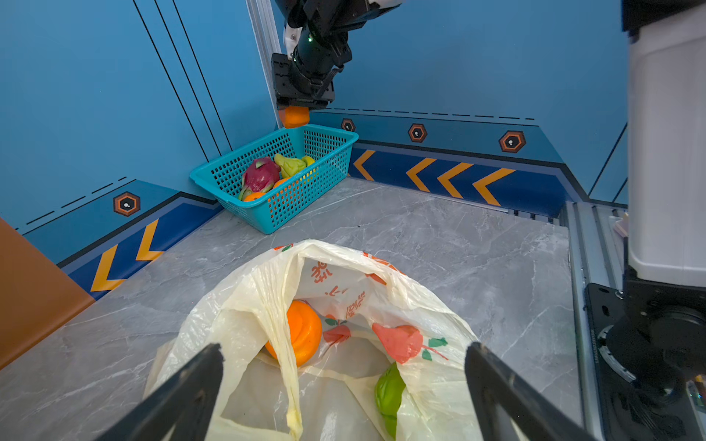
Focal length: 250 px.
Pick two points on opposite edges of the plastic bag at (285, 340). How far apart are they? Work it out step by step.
True size ≈ 24.7 cm
Edges: (174, 340), (475, 340)
Size in pixels = 475 − 174 = 301 px
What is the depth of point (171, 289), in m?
0.459
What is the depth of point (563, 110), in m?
0.440
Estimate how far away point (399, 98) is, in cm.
58.0
